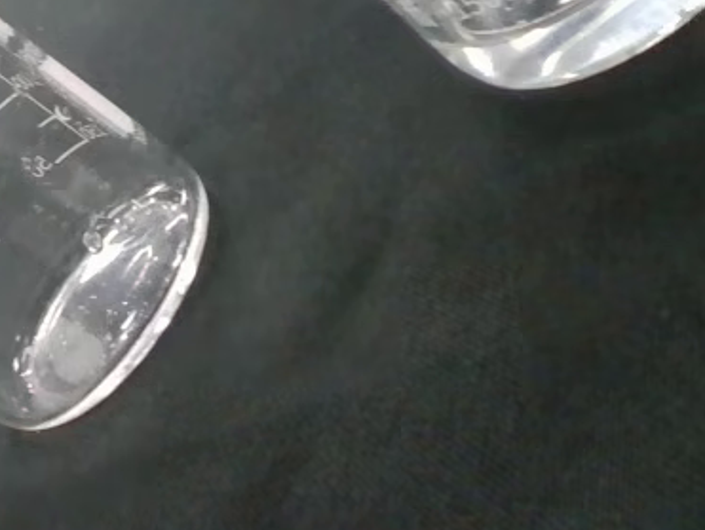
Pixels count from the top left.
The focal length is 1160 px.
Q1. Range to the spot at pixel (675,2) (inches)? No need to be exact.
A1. 6 inches.

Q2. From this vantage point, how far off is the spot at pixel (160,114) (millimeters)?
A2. 268 millimeters.

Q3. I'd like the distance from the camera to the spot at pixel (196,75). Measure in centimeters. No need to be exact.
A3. 27 centimeters.

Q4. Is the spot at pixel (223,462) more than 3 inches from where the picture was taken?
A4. Yes.

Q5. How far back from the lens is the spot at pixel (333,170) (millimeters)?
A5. 195 millimeters.

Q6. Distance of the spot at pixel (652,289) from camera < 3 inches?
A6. No.

